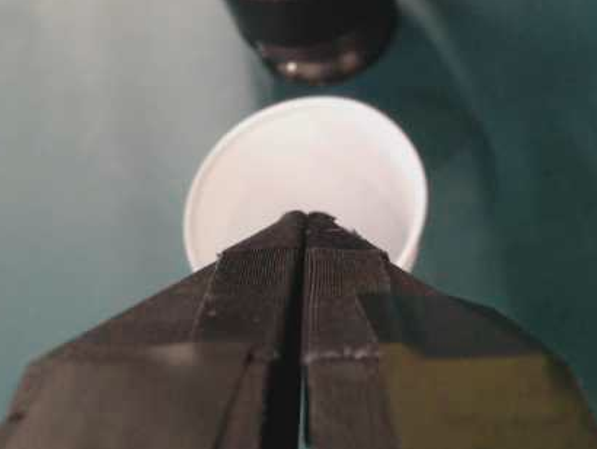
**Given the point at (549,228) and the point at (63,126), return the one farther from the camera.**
The point at (63,126).

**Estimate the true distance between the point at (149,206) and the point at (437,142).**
4.7 inches.

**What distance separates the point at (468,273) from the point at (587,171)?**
2.4 inches.

